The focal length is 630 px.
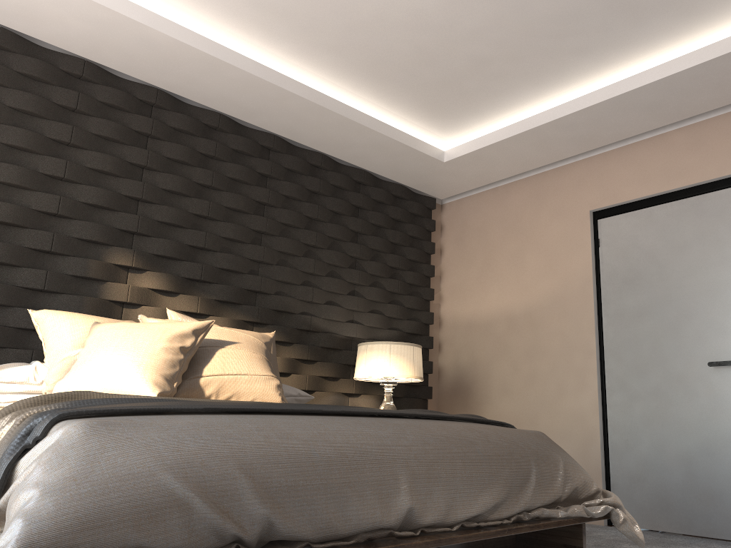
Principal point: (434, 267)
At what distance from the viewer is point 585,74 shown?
3835mm

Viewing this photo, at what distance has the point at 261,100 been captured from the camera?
152 inches

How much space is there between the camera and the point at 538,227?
4.76m

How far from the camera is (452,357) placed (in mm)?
5126

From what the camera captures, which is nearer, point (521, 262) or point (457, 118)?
point (457, 118)

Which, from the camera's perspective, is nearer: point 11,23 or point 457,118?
point 11,23

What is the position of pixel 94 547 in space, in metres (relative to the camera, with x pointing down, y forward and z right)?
(0.52, 1.17, -0.63)

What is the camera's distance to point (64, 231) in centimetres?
327

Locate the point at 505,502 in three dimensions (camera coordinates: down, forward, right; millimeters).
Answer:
(776, 2074, 234)

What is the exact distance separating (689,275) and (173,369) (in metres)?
3.01

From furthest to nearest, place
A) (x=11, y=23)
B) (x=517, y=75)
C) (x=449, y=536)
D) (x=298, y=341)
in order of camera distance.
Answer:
(x=298, y=341) → (x=517, y=75) → (x=11, y=23) → (x=449, y=536)

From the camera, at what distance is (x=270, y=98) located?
3.83 metres

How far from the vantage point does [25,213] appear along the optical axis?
3124 millimetres

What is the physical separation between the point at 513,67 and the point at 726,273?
5.82 ft

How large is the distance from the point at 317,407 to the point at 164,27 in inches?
91.6

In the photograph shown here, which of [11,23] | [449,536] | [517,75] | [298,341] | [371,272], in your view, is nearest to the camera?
[449,536]

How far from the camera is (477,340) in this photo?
16.3 feet

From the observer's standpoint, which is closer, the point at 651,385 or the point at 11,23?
the point at 11,23

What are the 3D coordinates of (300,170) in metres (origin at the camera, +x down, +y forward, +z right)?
(-0.68, 4.39, -0.94)

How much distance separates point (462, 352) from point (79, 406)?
143 inches

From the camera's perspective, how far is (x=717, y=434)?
3614mm

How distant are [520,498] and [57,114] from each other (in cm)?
303

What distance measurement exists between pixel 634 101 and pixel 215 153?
260cm
